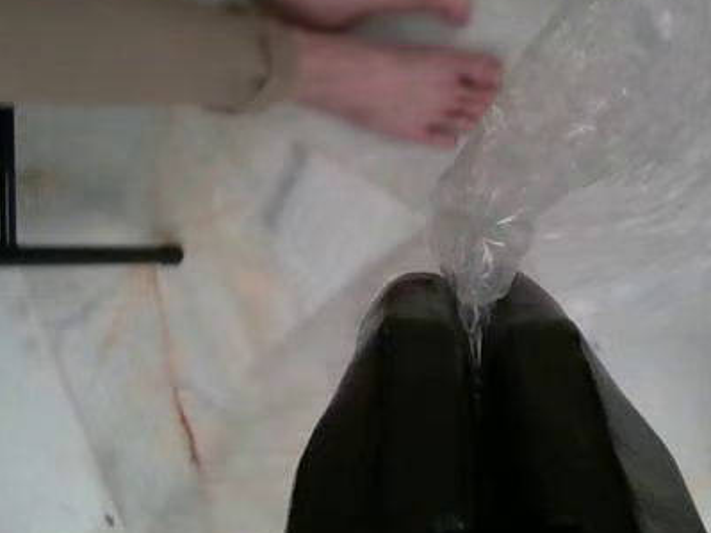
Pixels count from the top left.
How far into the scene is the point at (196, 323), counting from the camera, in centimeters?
81.0 centimeters
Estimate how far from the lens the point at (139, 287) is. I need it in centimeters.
84.0 centimeters
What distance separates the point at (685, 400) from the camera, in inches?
24.0 inches
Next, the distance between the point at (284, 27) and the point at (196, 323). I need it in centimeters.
34.2 centimeters
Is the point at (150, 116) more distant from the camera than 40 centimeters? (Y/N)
Y
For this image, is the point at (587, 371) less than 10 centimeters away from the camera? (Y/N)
Y
